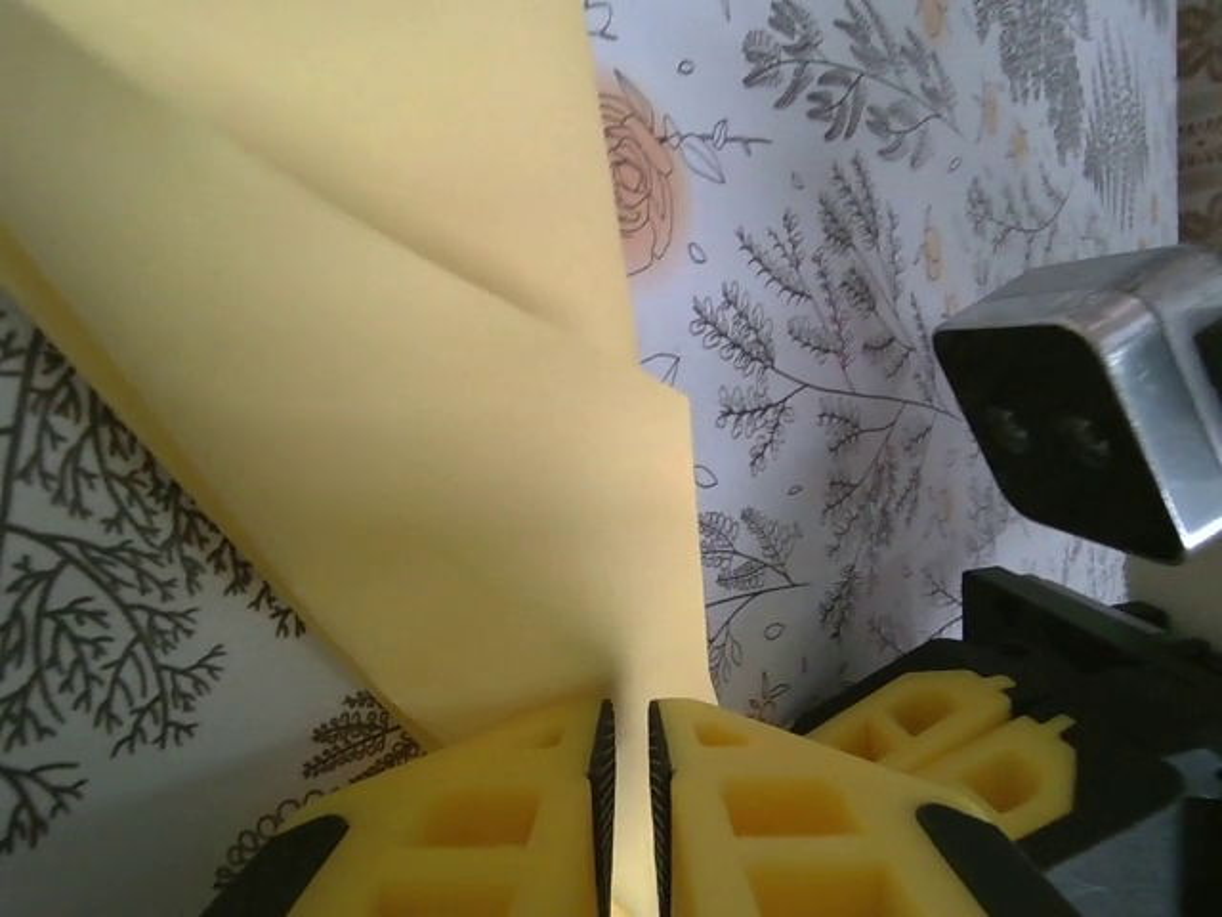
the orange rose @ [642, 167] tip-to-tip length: 2.4 cm.
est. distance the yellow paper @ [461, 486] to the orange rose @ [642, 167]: 6.0 cm.
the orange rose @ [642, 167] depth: 11.3 cm.
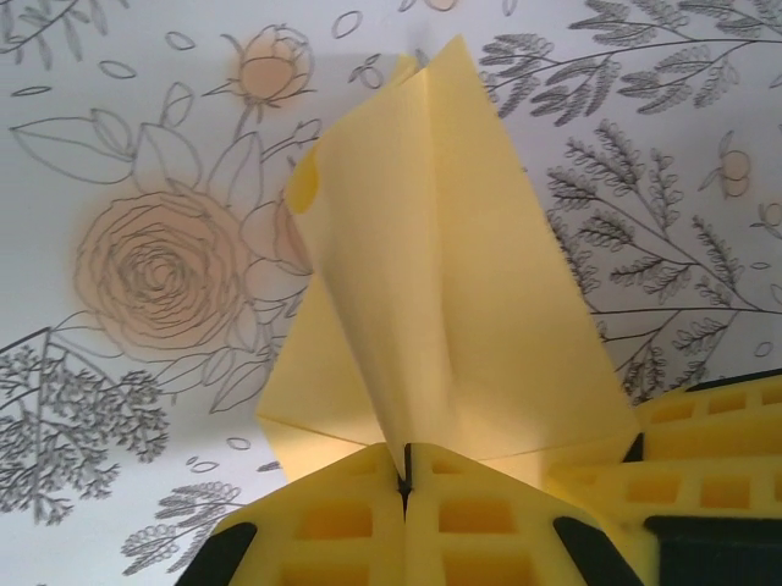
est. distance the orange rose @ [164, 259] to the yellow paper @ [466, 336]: 8.0 cm.
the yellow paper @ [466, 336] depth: 13.1 cm.
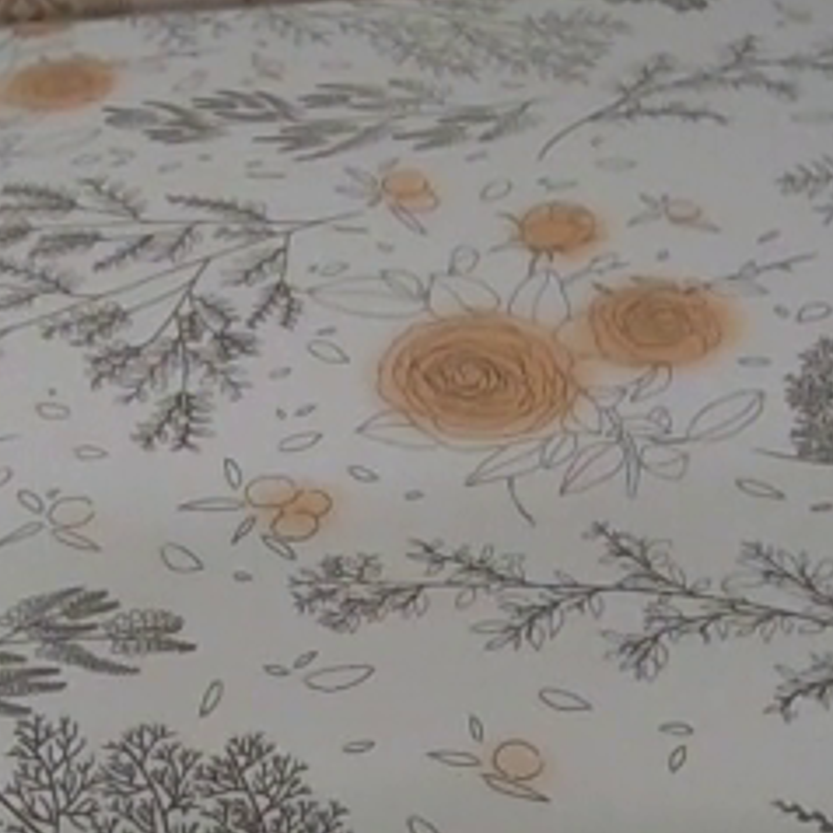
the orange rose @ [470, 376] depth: 27.6 cm.
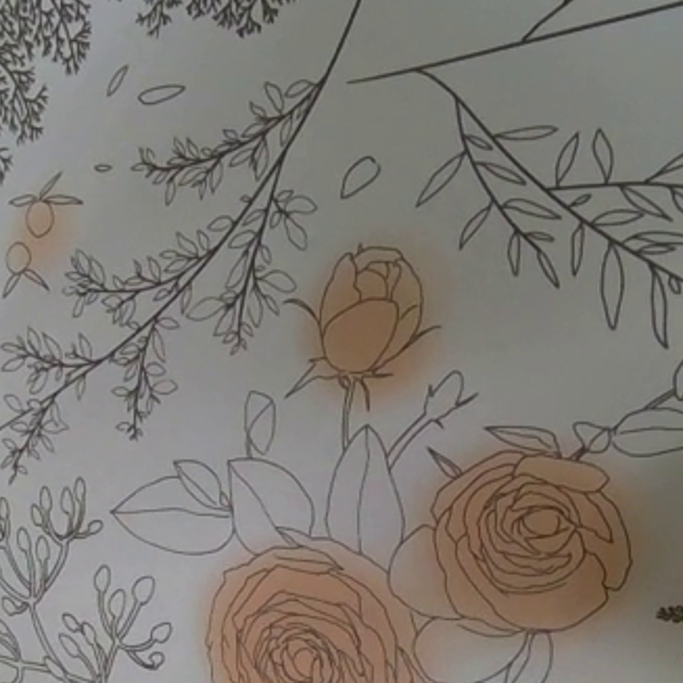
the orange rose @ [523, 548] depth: 11.4 cm.
